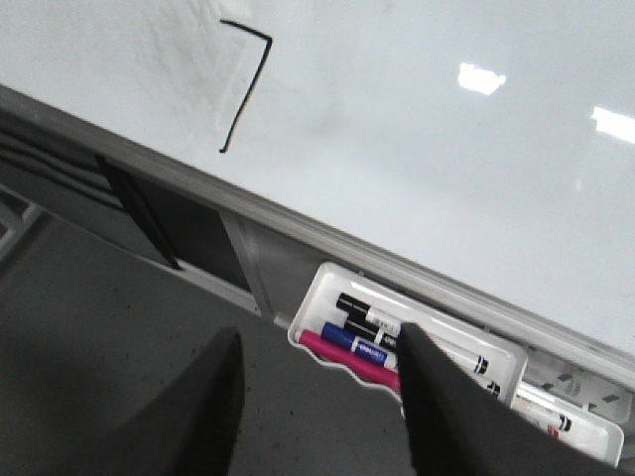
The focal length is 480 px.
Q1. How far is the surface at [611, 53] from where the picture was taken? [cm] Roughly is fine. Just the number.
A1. 23

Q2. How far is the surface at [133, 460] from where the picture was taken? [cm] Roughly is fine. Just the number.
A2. 6

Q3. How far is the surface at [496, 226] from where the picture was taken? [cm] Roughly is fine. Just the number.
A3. 28

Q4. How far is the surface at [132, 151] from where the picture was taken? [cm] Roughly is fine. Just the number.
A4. 36

